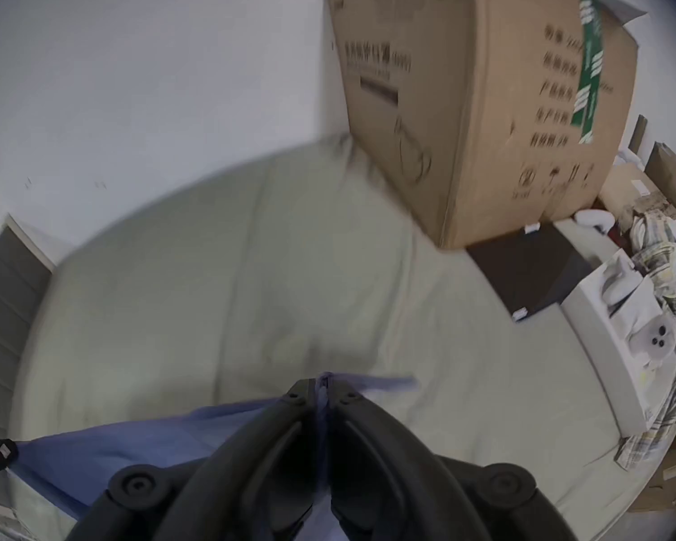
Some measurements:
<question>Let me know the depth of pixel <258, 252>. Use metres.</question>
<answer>Depth: 0.489 m.</answer>
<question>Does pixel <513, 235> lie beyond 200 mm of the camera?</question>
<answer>yep</answer>
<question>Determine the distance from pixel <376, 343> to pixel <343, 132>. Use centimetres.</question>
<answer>About 73.3 cm.</answer>
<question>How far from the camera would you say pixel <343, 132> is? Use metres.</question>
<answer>About 0.800 m.</answer>
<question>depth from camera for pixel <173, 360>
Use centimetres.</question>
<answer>Looks like 36.1 cm.</answer>
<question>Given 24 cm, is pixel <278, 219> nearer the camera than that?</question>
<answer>nope</answer>
